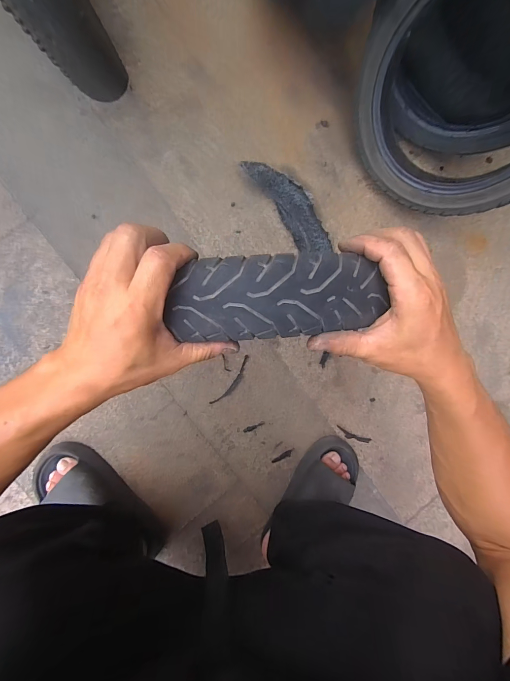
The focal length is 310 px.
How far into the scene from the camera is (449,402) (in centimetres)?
25.6

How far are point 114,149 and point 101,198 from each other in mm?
88

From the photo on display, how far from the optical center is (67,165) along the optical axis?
53.2 cm

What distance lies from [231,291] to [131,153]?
482 millimetres

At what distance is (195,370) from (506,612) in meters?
0.48

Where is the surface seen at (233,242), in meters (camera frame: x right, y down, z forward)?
(-0.040, -0.181, 0.580)

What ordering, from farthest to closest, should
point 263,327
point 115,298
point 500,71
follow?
point 500,71 > point 263,327 > point 115,298

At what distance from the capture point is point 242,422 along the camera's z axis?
1.945 ft

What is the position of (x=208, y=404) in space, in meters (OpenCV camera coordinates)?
(-0.087, 0.120, 0.583)

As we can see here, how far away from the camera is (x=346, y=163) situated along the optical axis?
0.60m

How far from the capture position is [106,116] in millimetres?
542

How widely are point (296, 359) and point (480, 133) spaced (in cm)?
49.2

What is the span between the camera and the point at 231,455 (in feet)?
1.93

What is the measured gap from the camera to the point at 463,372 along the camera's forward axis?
252 mm

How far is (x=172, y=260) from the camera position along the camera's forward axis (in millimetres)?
211

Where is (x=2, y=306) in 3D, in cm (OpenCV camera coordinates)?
(-43.1, -5.7, 53.2)

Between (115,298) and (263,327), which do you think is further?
(263,327)

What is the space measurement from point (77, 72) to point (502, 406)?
2.945ft

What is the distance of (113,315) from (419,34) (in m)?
0.70

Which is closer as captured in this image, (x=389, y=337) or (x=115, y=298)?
(x=115, y=298)

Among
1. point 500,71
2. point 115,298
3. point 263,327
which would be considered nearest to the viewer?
point 115,298

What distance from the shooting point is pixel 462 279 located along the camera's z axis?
633mm

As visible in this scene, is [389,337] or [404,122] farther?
[404,122]
